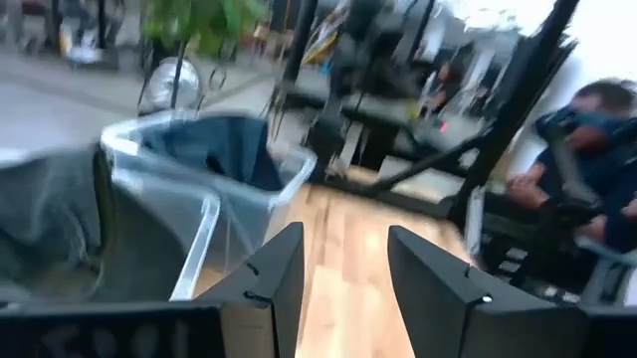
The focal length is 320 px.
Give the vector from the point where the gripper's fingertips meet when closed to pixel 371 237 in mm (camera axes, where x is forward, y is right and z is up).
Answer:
(466, 80, -80)

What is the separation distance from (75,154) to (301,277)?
0.999ft

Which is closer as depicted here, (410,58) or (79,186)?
(79,186)

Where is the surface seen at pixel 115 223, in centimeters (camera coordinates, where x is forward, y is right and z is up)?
(31.9, -20.5, -4.2)

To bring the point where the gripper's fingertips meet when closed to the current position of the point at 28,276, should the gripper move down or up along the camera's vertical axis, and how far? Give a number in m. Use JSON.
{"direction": "down", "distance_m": 0.068}

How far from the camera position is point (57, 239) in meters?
0.314

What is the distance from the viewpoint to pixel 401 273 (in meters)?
0.092

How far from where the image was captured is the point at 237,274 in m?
0.069

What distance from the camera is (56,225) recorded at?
0.312m

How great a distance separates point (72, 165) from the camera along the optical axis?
0.297 metres

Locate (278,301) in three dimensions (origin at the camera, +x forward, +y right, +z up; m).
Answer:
(0.064, -0.009, -0.024)

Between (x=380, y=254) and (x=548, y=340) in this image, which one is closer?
(x=548, y=340)

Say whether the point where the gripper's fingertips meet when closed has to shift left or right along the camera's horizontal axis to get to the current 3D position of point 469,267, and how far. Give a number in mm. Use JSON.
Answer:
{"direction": "right", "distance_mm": 24}

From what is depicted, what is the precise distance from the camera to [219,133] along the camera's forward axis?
45.9cm

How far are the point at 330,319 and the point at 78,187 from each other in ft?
1.013

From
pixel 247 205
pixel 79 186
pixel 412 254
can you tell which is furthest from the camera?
pixel 247 205

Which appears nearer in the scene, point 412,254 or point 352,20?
point 412,254

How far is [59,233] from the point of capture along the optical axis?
1.028 feet

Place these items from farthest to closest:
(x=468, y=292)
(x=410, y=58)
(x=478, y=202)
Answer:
(x=478, y=202), (x=410, y=58), (x=468, y=292)

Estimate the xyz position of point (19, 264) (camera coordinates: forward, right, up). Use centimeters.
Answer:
(29.6, -28.0, -7.7)

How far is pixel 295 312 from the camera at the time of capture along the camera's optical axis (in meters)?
0.086

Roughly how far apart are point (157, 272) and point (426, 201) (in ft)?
1.884

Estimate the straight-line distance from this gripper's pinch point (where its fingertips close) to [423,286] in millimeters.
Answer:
35

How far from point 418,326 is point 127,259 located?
12.95 inches

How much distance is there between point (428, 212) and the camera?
0.695 metres

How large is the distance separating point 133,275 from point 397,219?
477 millimetres

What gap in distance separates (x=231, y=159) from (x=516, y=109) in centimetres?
53.4
